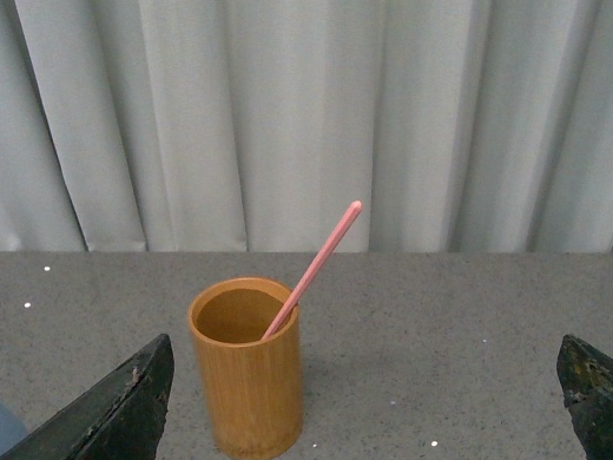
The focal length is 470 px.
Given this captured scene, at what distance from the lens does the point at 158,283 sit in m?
0.59

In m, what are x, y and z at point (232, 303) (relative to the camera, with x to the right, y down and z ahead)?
(-0.060, 0.060, 0.382)

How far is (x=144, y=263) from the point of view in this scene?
2.061 ft

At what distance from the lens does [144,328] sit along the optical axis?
1.702 ft

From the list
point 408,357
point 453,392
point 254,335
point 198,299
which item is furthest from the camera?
point 408,357

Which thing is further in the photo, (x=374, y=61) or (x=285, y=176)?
(x=285, y=176)

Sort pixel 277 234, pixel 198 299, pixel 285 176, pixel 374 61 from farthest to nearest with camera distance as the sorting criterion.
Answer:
pixel 277 234
pixel 285 176
pixel 374 61
pixel 198 299

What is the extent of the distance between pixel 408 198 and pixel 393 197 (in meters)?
0.02

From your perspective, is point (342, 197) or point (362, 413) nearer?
point (362, 413)

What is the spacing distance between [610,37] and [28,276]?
2.521 ft

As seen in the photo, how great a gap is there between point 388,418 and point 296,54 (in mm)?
389

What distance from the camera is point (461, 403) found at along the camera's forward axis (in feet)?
1.38

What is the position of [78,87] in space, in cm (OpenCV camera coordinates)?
(-25.5, -15.9, 53.2)

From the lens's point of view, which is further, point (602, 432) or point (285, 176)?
point (285, 176)

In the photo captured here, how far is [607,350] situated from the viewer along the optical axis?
18.86 inches

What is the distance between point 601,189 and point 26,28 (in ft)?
2.35

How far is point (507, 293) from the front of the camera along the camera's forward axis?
56.7 cm

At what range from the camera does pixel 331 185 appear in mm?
599

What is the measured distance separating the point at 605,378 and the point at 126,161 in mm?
608

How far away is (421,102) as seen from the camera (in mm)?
567

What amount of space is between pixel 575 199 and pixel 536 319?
223 millimetres

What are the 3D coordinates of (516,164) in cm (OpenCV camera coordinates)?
(27.7, -8.6, 61.2)

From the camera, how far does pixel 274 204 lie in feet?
2.06
